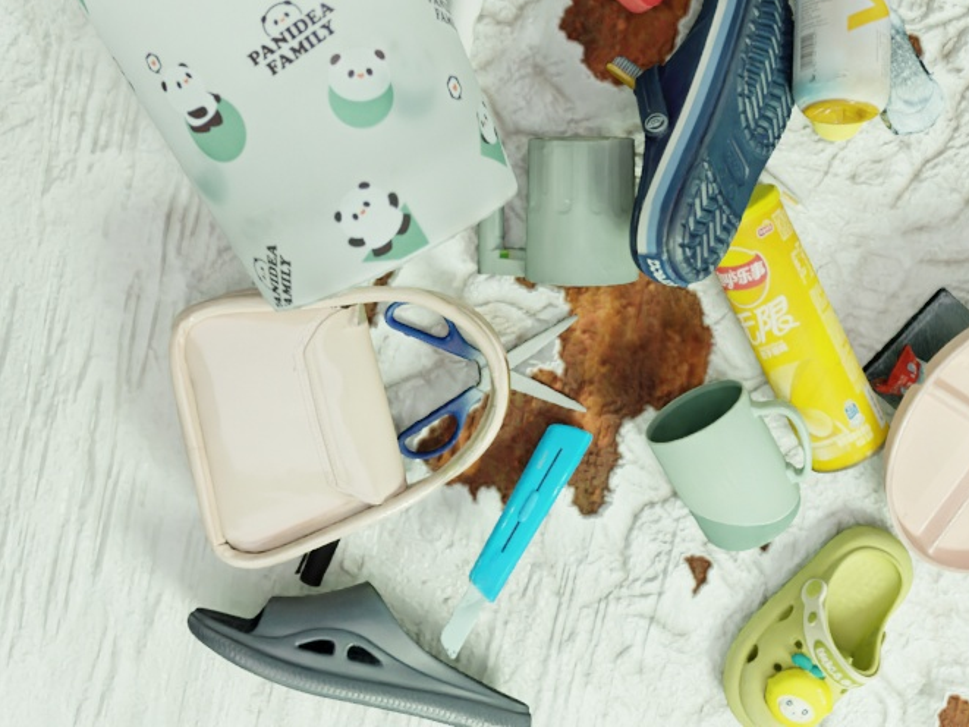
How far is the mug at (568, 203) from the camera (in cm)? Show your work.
Opposite edges: (479, 224), (631, 224)
Real span parallel to the image plane ≈ 11.1 cm
Span in pixels = 631 - 479 = 152 px
Focal length ≈ 1350 px
Distance from the camera = focal length × real span / span in pixels = 1350 × 11.1 / 152 = 98.6 cm
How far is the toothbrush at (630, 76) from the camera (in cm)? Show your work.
Opposite edges: (611, 59), (801, 205)
Real span parallel to the image plane ≈ 18.0 cm
Span in pixels = √((801 - 611)² + (205 - 59)²) = 240 px
Distance from the camera = focal length × real span / span in pixels = 1350 × 18.0 / 240 = 101.2 cm
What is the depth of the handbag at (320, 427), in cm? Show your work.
Opposite edges: (174, 393), (511, 393)
Real span parallel to the image plane ≈ 24.2 cm
Span in pixels = 511 - 174 = 337 px
Distance from the camera = focal length × real span / span in pixels = 1350 × 24.2 / 337 = 96.9 cm
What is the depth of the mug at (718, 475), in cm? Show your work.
Opposite edges: (693, 388), (786, 529)
Real span parallel to the image plane ≈ 12.5 cm
Span in pixels = √((786 - 693)² + (529 - 388)²) = 169 px
Distance from the camera = focal length × real span / span in pixels = 1350 × 12.5 / 169 = 99.9 cm
